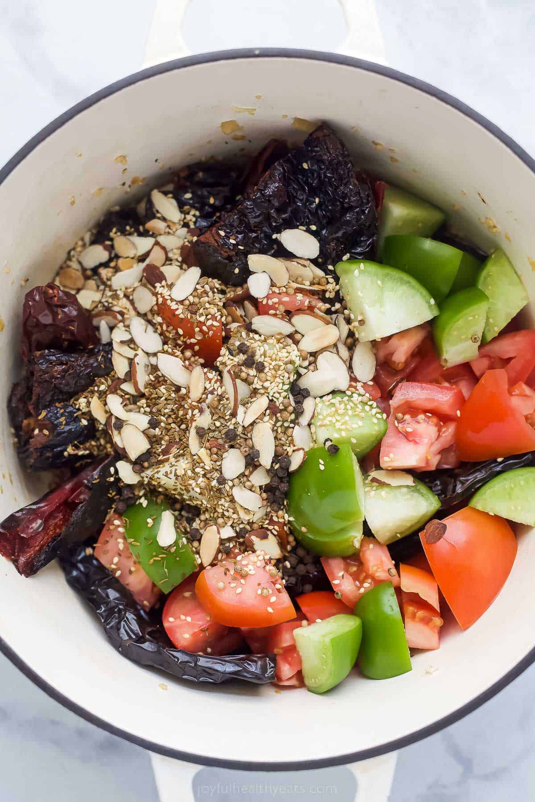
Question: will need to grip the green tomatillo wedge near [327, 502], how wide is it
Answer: 3.0 centimeters

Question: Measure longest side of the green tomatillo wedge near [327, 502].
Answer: 4.2 centimeters

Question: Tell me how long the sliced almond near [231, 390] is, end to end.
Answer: 2.0 centimeters

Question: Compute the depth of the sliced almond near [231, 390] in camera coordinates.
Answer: 32.0 centimeters

